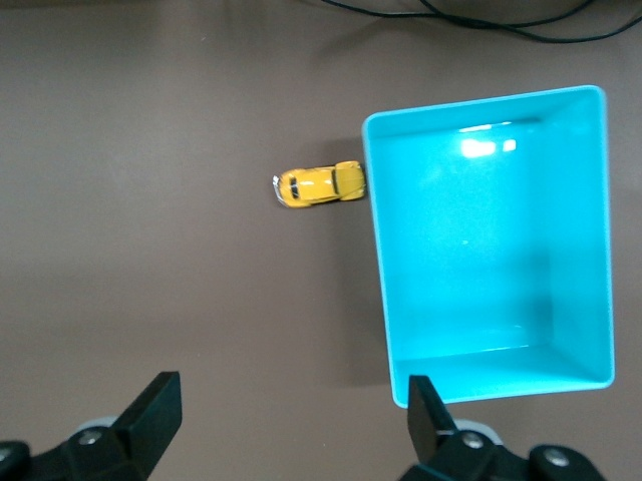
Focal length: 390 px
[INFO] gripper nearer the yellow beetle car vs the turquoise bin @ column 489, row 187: the yellow beetle car
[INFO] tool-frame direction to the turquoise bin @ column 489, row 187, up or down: up
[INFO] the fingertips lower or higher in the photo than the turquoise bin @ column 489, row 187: lower
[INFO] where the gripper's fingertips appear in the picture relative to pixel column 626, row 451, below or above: above
